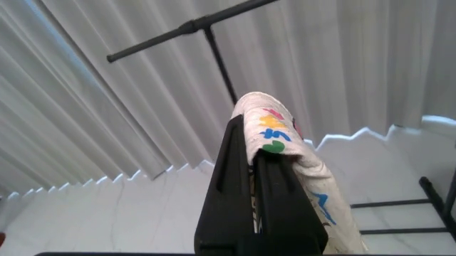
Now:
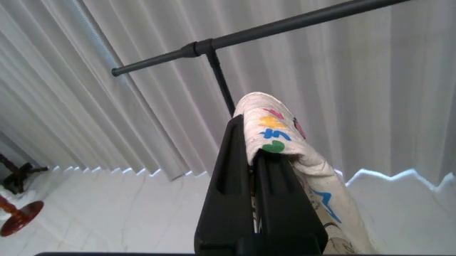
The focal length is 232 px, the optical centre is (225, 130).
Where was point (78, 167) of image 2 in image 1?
[41, 188]
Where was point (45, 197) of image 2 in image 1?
[6, 228]
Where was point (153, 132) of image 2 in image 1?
[129, 133]
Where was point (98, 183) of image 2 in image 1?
[71, 199]
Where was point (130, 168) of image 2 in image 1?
[106, 177]
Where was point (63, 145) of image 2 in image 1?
[21, 166]
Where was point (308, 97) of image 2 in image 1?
[276, 76]
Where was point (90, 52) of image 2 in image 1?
[53, 56]
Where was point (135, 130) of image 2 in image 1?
[109, 133]
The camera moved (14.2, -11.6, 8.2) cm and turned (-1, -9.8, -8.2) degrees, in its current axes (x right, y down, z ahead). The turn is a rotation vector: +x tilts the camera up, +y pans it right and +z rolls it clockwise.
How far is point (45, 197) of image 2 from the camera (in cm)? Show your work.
Same point in image 1: (6, 228)
Lens distortion: small
Without the rotation = (6, 228) rotated by (1, 9.8, 8.2) degrees = (63, 186)
Parallax in x = 63 − 45 = 18 px
Pixels from centre = 63 − 225 = -162 px
Depth = (focal length × move right − pixels from centre × move ahead) ÷ parallax = (232 × 14.2 − (-162) × 8.2) ÷ 18 = (3294.4 − (-1328.4)) ÷ 18 = 4622.8 ÷ 18 = 256.8 cm
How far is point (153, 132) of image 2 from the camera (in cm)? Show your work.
Same point in image 1: (129, 133)
Lens distortion: small
Without the rotation = (129, 133) rotated by (1, 9.8, 8.2) degrees = (173, 119)
Parallax in x = 173 − 153 = 20 px
Pixels from centre = 173 − 225 = -52 px
Depth = (focal length × move right − pixels from centre × move ahead) ÷ parallax = (232 × 14.2 − (-52) × 8.2) ÷ 20 = (3294.4 − (-426.4)) ÷ 20 = 3720.8 ÷ 20 = 186.0 cm
